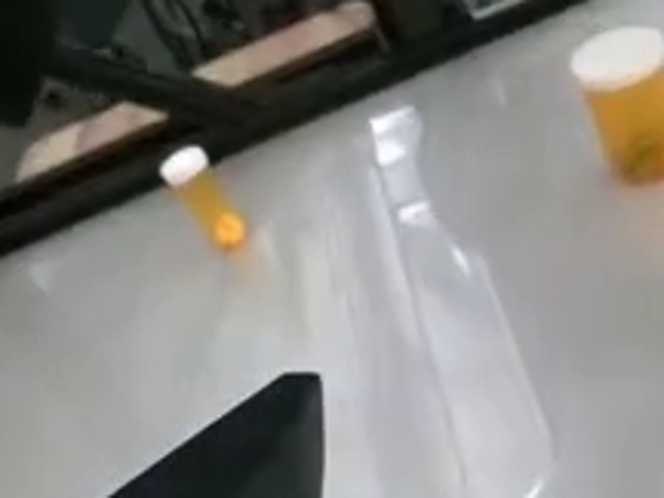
What's the range from the camera to point [413, 373] (mm)?
458mm
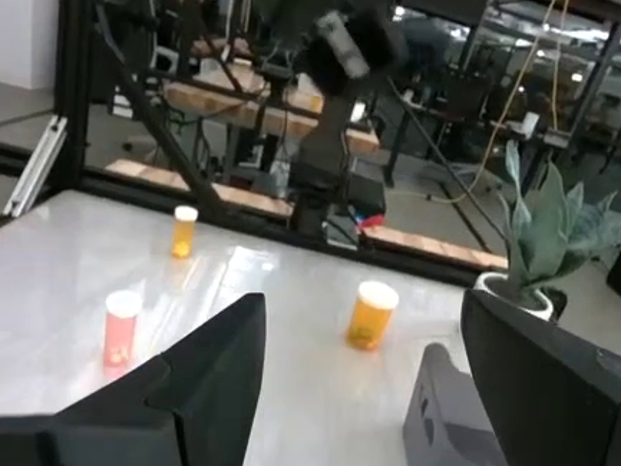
What's the range from the camera to point [570, 98] (mm)?
4259mm
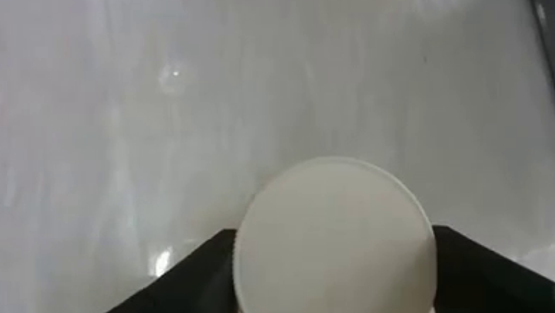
What's the range from the camera to point [150, 4] (mm)?
178mm
